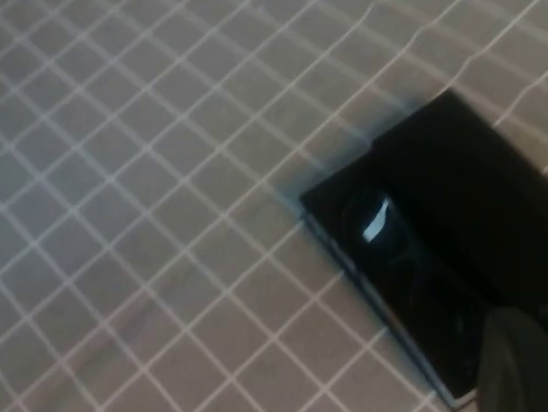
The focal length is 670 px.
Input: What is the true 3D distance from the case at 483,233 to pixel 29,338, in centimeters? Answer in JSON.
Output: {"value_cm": 32.1}
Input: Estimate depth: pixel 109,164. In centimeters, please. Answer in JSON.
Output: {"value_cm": 54.2}
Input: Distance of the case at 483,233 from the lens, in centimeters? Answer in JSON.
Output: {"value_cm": 41.0}
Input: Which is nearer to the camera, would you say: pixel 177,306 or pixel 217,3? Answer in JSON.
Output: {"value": "pixel 177,306"}
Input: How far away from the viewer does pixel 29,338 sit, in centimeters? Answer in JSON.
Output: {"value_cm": 48.2}
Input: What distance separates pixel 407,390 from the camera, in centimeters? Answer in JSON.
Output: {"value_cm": 41.3}
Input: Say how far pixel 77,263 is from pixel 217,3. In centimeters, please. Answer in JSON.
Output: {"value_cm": 26.2}
